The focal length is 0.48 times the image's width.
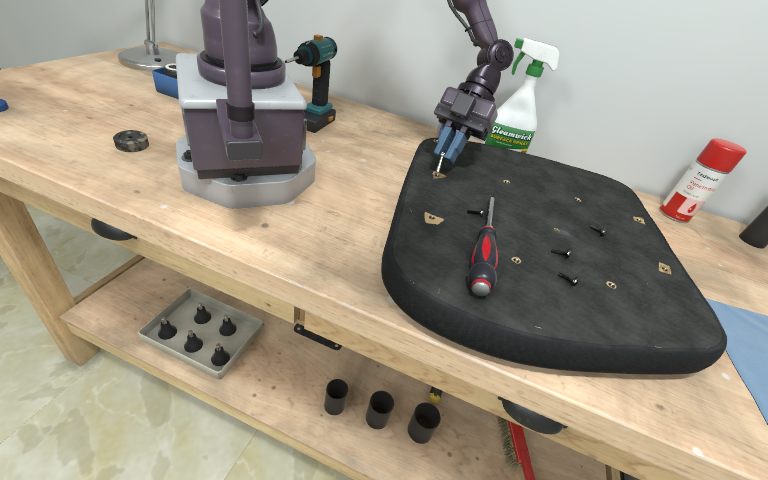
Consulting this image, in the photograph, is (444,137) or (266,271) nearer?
(266,271)

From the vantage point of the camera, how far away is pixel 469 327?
0.440m

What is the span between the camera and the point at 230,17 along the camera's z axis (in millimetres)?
361

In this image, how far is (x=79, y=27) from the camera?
4.320ft

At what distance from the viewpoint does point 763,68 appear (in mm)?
744

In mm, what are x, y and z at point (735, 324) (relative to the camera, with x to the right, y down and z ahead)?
(562, 135, 604)

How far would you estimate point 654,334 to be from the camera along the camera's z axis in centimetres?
46.6

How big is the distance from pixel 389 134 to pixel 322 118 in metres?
0.172

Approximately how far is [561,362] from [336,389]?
740mm

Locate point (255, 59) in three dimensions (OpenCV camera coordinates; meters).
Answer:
(-0.186, -0.262, 0.547)

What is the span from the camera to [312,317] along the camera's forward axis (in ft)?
2.098

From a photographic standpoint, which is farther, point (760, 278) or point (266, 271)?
point (760, 278)

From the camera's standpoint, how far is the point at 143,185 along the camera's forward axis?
625 millimetres

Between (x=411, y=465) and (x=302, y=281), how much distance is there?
0.698m

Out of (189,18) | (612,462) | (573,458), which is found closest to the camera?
(612,462)

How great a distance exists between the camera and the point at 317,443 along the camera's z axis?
959mm

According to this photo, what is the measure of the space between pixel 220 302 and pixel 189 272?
1.747 ft

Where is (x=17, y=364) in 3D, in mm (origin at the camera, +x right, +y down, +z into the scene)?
(-1186, 403, 1222)

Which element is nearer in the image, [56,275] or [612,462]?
[612,462]

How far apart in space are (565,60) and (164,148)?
2.865 ft

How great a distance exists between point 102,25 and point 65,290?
0.890m

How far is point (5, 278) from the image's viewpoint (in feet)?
4.790

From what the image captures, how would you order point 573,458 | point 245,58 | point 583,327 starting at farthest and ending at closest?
point 573,458, point 583,327, point 245,58
